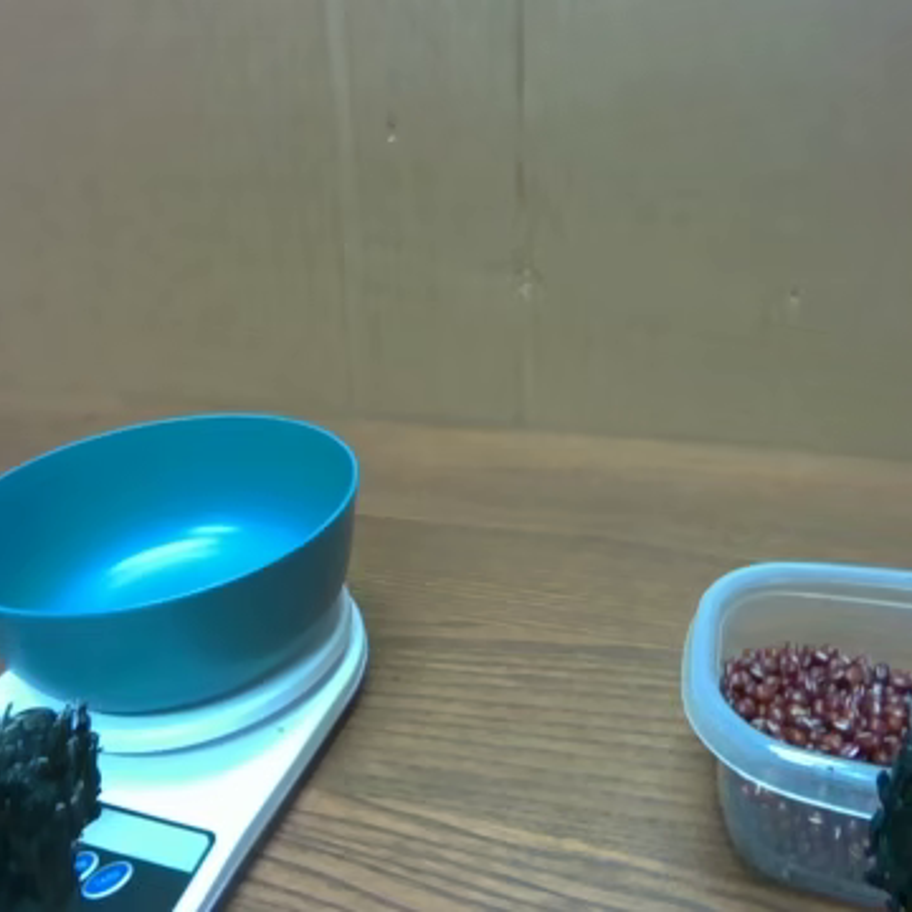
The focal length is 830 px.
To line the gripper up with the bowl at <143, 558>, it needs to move 177 millimeters to the left.
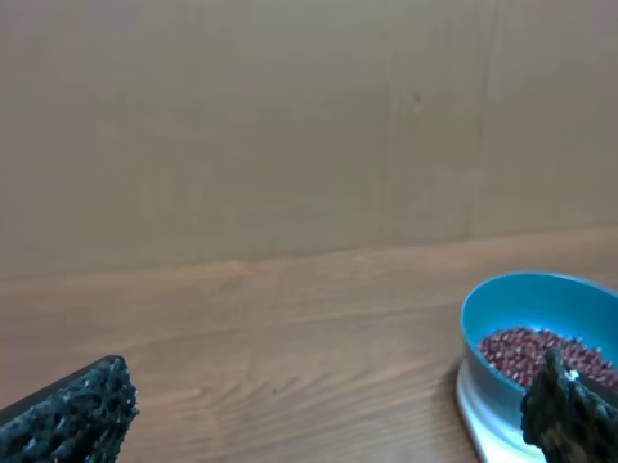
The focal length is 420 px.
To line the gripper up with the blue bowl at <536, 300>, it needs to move 202 millimeters to the right.
